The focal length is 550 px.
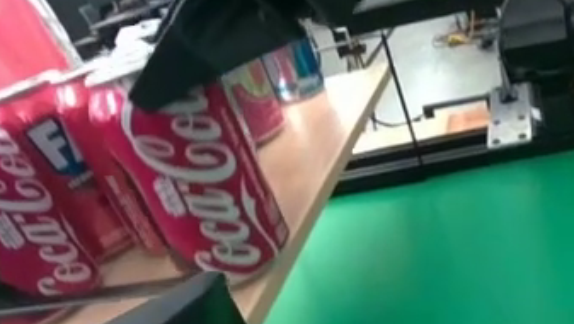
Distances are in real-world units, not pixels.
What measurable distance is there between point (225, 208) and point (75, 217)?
0.137 metres

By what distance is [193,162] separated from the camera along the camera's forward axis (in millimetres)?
270

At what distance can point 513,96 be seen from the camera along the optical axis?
0.681 m

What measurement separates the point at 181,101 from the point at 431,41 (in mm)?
3617

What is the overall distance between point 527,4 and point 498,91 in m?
0.210

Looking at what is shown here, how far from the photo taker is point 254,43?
0.801 ft

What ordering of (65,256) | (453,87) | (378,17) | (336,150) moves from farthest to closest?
(453,87), (378,17), (336,150), (65,256)

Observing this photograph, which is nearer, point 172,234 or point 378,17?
point 172,234

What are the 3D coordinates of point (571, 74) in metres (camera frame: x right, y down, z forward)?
(0.296, -0.093, 0.544)

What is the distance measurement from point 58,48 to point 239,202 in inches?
210.46

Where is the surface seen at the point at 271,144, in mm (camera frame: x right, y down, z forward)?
(-12, -15, 484)

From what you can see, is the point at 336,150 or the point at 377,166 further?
the point at 377,166

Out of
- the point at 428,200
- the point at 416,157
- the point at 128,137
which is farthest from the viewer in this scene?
the point at 416,157

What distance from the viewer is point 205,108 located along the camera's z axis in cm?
26.7

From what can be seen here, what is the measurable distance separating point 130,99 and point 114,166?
9.5 centimetres

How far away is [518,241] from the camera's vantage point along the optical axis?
46.8cm

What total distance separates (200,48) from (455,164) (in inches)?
17.62

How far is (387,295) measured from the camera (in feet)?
1.570

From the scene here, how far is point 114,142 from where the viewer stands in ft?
0.911

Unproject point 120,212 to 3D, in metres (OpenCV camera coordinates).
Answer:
(-0.106, 0.033, 0.376)

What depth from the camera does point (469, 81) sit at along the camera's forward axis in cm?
280.9

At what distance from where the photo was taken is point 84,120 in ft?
1.089

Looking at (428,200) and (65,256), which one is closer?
(65,256)
